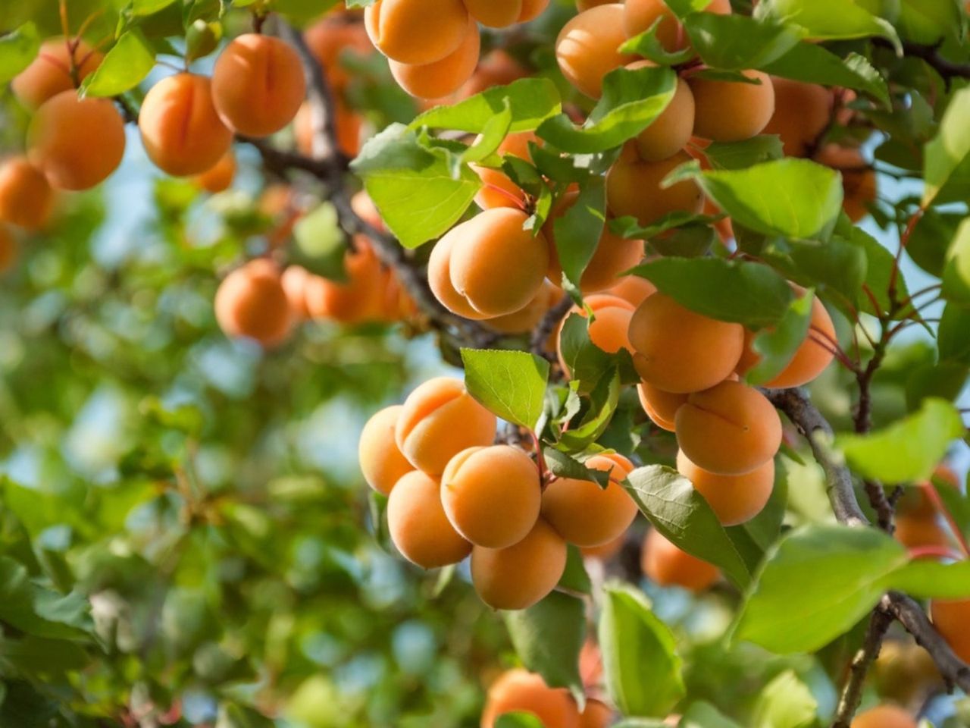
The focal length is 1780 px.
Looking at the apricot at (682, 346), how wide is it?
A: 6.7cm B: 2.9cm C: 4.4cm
C: 4.4cm

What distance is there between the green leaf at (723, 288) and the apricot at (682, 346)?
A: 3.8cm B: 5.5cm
A: 3.8cm

